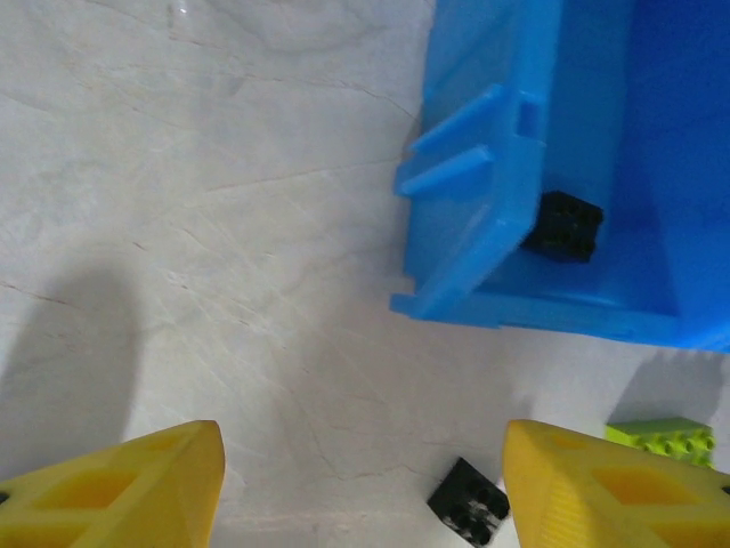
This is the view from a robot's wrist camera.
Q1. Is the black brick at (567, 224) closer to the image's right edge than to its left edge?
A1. yes

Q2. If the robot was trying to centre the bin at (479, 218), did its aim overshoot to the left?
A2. yes

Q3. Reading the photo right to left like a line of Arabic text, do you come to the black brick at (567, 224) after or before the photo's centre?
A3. before

